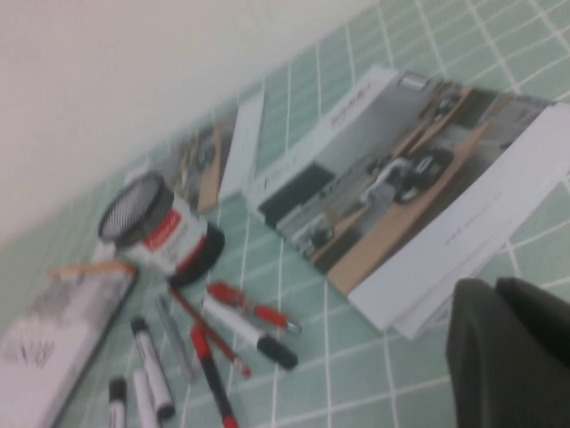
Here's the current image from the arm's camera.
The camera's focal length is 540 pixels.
the pen holder width, estimated (millimetres) = 77
the pen holder major axis length (millimetres) = 123
